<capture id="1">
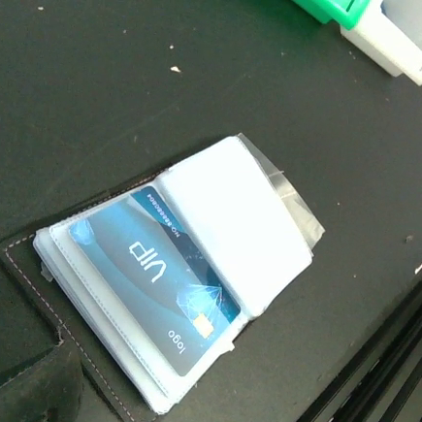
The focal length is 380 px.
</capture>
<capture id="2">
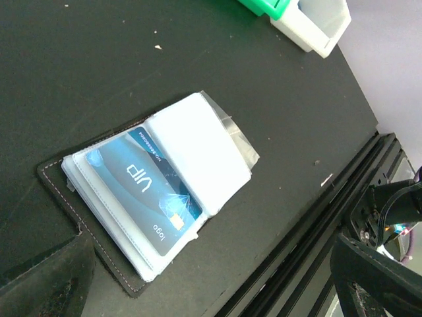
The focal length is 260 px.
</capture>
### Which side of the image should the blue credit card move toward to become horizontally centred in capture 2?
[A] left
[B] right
B

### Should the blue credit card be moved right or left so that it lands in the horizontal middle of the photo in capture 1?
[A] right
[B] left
A

